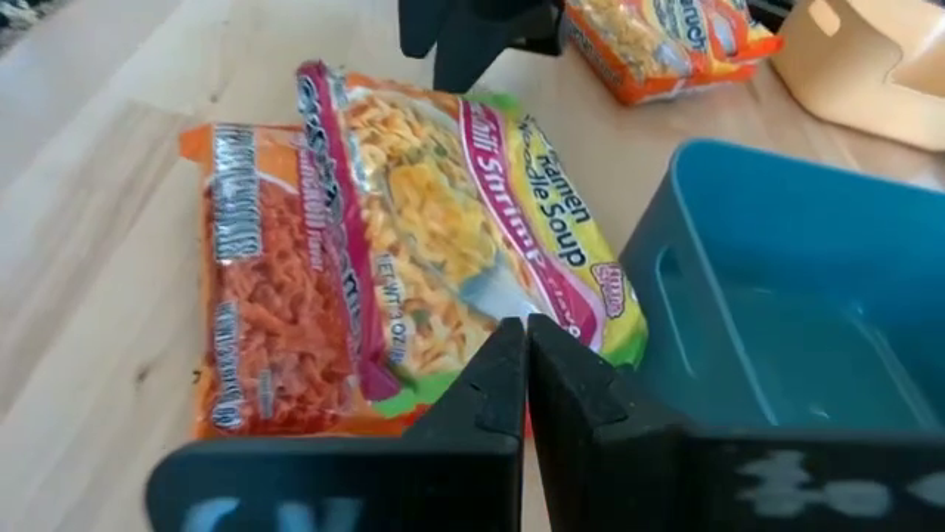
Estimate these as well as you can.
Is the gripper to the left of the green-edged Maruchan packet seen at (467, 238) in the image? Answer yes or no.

No.

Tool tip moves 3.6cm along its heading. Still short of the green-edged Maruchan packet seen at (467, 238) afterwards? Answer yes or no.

Yes.

